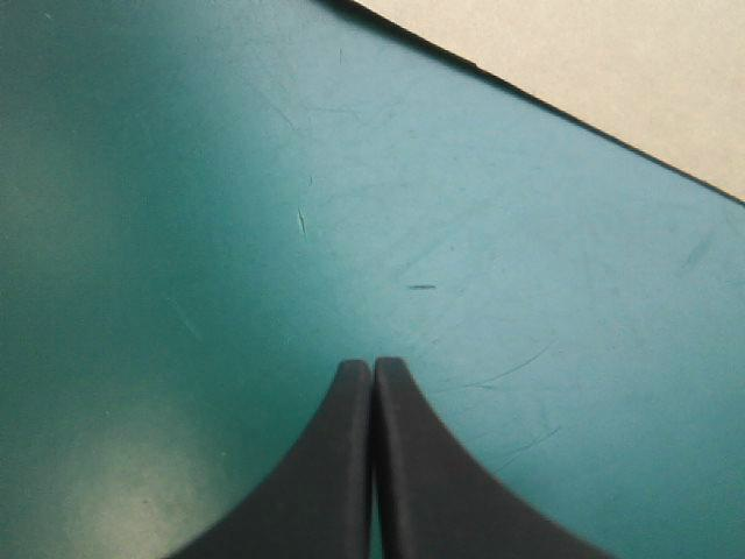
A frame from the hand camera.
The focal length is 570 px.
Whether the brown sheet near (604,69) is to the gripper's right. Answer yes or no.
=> yes
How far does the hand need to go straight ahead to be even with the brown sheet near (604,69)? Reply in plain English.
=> The forward distance from the fingertips along the approach axis to the brown sheet near (604,69) is 0.13 m.
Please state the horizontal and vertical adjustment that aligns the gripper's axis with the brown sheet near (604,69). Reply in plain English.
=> The sideways and vertical offset from the gripper's axis to the brown sheet near (604,69) is 0.09 m to the right and 0.06 m up.
